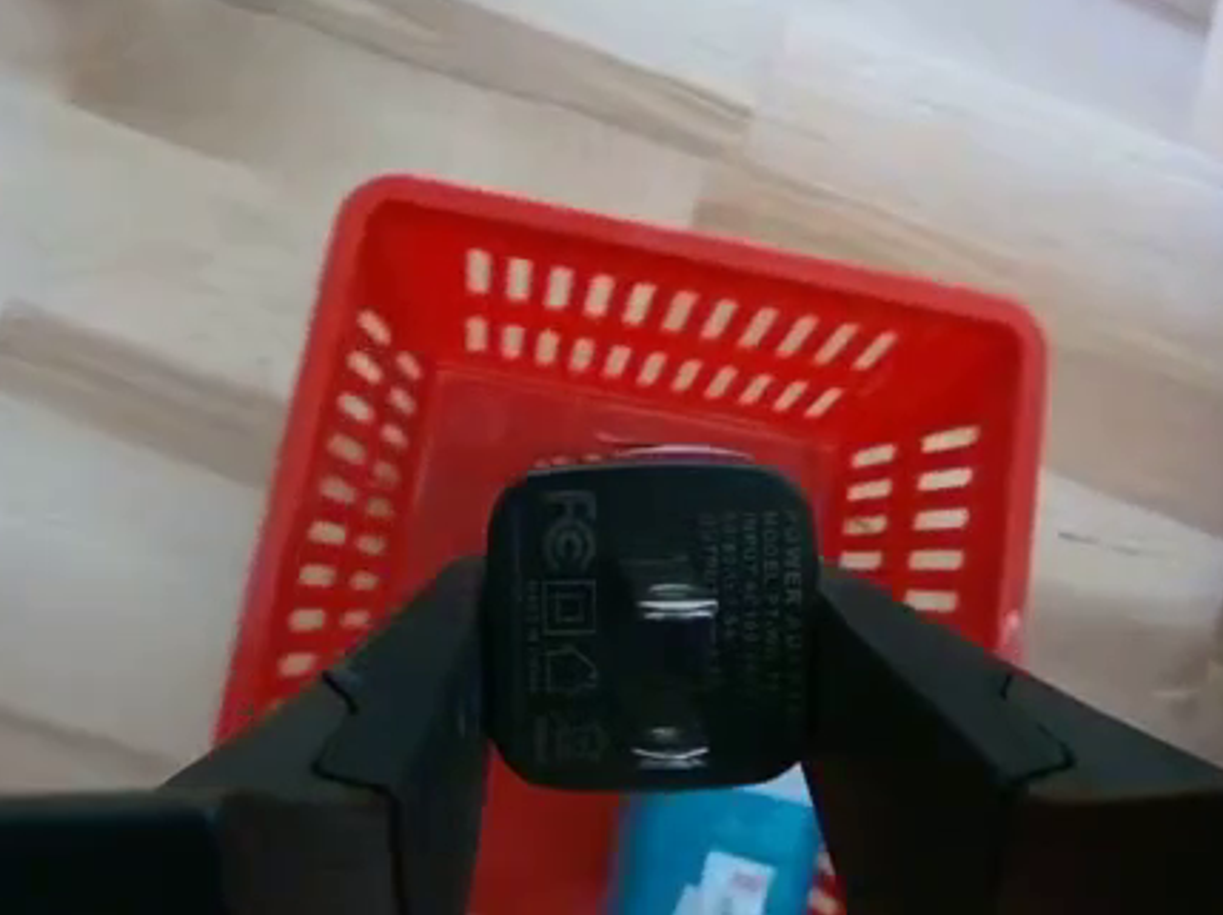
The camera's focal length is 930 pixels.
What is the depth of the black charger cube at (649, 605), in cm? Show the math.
Real size ≈ 3.2 cm
Edge pixels: (649, 460), (649, 791)
Apparent size = 791 − 460 = 331 px
Depth = focal length × real size / apparent size = 930 × 3.2 / 331 = 9.0 cm
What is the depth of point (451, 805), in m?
0.076
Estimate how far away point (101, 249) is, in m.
0.197
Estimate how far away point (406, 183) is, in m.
0.143
